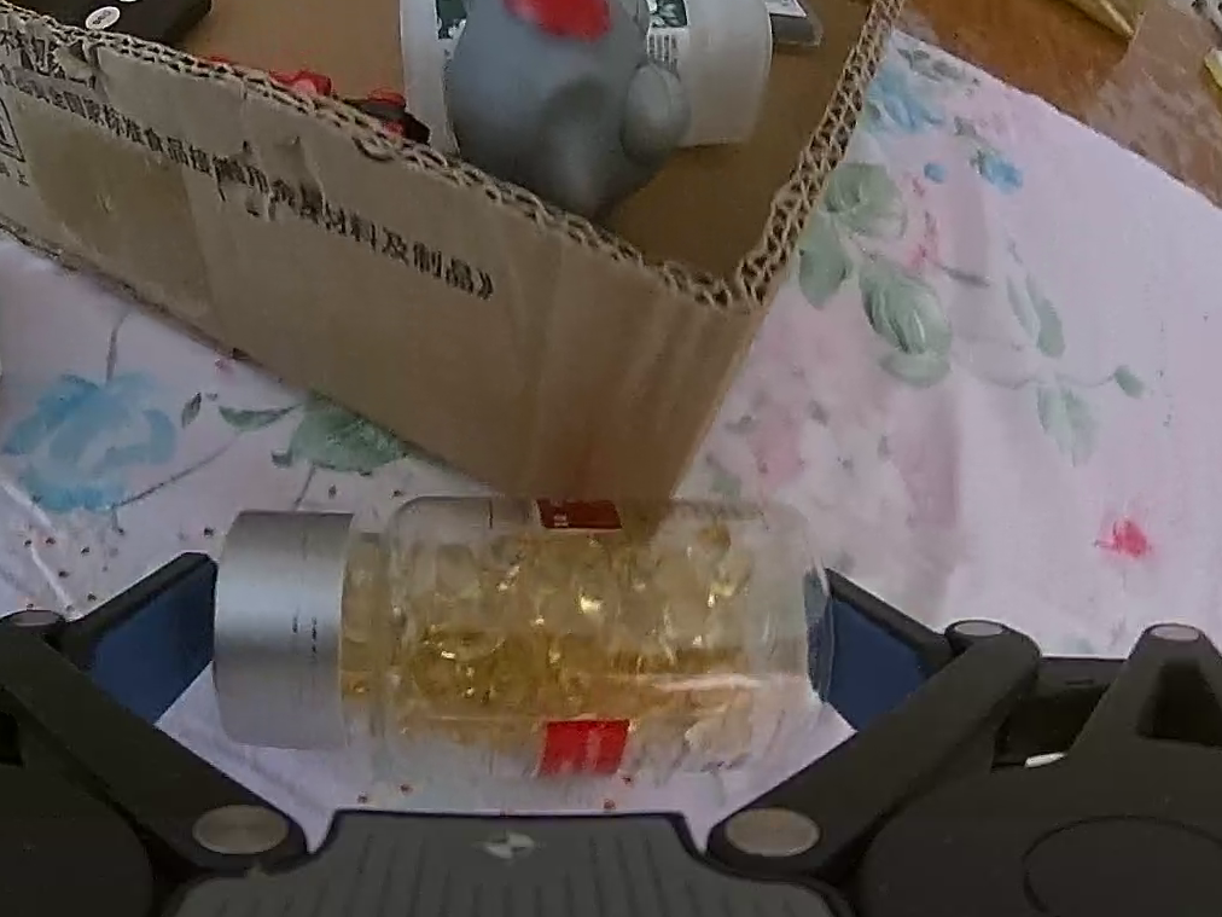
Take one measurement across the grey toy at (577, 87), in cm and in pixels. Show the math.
True span ~ 4.3 cm
Endpoints: (465, 24), (678, 145)
Apparent span = sqrt((678 - 465)**2 + (145 - 24)**2) = 245 px
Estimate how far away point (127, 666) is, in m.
0.100
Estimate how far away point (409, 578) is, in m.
0.118
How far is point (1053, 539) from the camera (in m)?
0.185
